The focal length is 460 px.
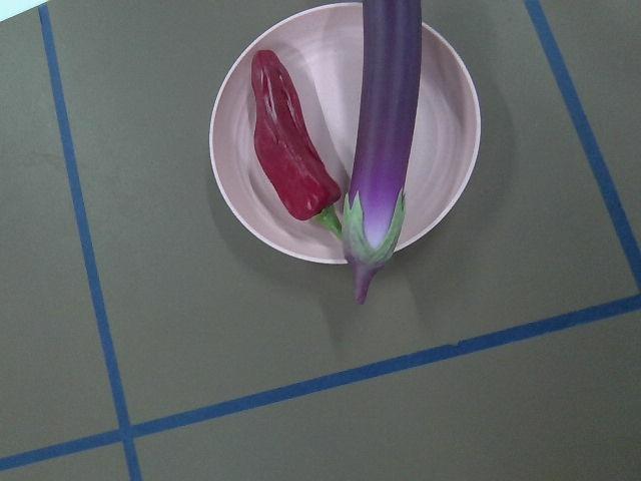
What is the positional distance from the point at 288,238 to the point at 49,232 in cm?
22.5

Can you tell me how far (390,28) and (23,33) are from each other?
1.190 ft

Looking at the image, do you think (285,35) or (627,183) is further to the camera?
(285,35)

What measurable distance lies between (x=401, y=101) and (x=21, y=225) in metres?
0.35

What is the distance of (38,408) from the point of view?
0.39 metres

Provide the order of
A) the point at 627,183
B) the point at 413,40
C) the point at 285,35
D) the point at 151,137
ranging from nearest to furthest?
the point at 413,40 → the point at 627,183 → the point at 285,35 → the point at 151,137

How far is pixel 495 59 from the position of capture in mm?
353

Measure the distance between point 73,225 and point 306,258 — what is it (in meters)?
0.22

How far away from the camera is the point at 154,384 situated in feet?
1.23

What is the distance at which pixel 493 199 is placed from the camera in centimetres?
34.2

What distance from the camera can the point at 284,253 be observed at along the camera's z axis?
0.37 meters

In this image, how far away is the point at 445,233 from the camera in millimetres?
345

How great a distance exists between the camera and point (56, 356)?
394mm

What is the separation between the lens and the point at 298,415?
351 mm

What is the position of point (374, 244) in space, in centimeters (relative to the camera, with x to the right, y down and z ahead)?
(3.4, 0.1, 29.3)

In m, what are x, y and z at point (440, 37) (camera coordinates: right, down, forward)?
(0.085, -0.146, 0.332)

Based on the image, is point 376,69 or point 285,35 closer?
point 376,69
